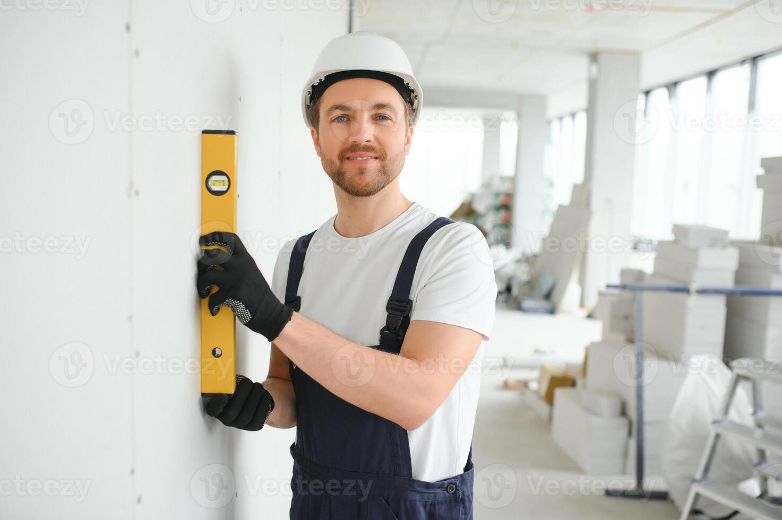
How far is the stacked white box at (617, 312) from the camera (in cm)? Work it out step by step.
Endpoints: (614, 290), (614, 338)
Actual size ≈ 34.2 cm
Apparent size = 338 − 290 = 48 px
Focal length ≈ 600 px
Depth = focal length × actual size / apparent size = 600 × 34.2 / 48 = 427.5 cm
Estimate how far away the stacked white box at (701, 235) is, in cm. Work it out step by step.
Endpoints: (673, 235), (729, 237)
Actual size ≈ 35.7 cm
Apparent size = √((729 − 673)² + (237 − 235)²) = 56 px
Depth = focal length × actual size / apparent size = 600 × 35.7 / 56 = 382.5 cm
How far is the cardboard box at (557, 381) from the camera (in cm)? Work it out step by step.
Endpoints: (551, 365), (551, 405)
Actual size ≈ 30.9 cm
Apparent size = 405 − 365 = 40 px
Depth = focal length × actual size / apparent size = 600 × 30.9 / 40 = 463.5 cm
